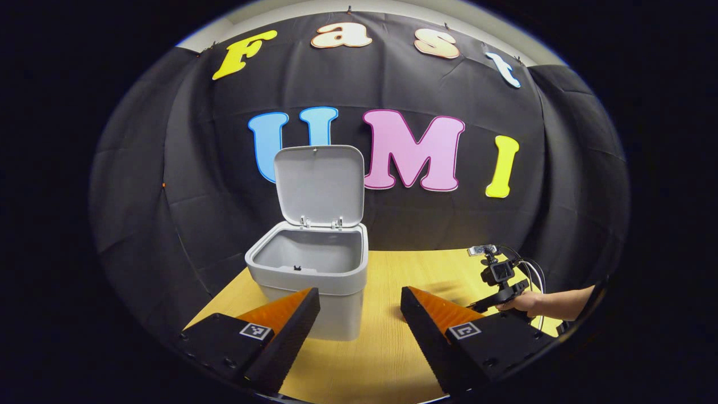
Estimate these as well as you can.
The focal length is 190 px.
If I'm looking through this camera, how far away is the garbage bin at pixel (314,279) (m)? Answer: 0.231
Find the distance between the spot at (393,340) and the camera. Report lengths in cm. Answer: 32.6
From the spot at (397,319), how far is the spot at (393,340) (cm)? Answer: 8.0
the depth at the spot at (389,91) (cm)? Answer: 48.9
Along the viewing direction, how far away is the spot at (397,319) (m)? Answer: 0.399
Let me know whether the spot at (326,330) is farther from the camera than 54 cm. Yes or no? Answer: no
